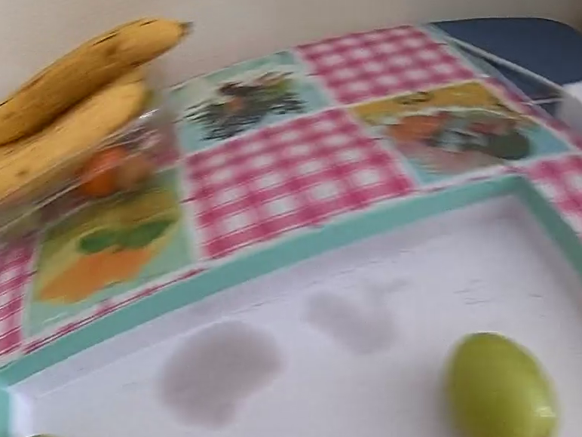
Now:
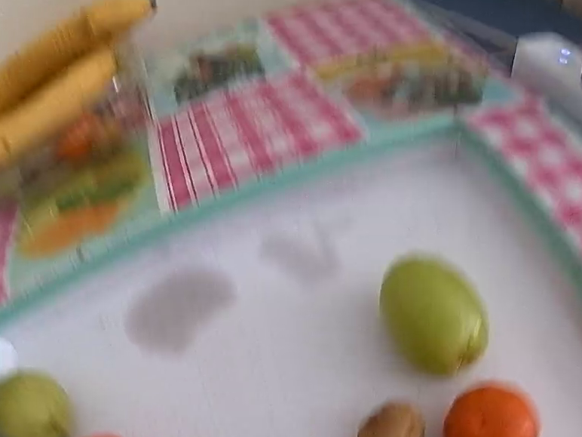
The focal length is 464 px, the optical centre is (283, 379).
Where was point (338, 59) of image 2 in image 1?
[378, 97]
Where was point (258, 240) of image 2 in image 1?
[306, 300]
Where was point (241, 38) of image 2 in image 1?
[277, 70]
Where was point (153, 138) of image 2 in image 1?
[184, 177]
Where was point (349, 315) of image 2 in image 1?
[406, 391]
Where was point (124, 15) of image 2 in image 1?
[156, 41]
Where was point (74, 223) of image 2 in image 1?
[99, 266]
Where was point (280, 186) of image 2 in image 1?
[327, 238]
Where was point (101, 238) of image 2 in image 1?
[129, 287]
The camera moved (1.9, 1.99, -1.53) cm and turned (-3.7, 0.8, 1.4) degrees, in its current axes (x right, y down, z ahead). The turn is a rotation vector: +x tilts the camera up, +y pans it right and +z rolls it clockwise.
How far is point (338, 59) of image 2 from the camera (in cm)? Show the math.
In image 1: (378, 97)
Lens distortion: too large to triangulate
Depth ≈ 29.4 cm
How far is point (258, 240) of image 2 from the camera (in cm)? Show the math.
In image 1: (306, 300)
Lens distortion: small
Corrected for the turn = (306, 300) rotated by (3.7, -0.8, -1.4) degrees = (297, 268)
Disparity in x = 297 - 258 = 39 px
Pixels from centre = 297 - 283 = 14 px
Depth = (focal length * move right - pixels from centre * move ahead) / disparity = (464 * 1.9 - 14 * (-1.53)) / 39 = (881.6 - (-21.42)) / 39 = 903.02 / 39 = 23.2 cm
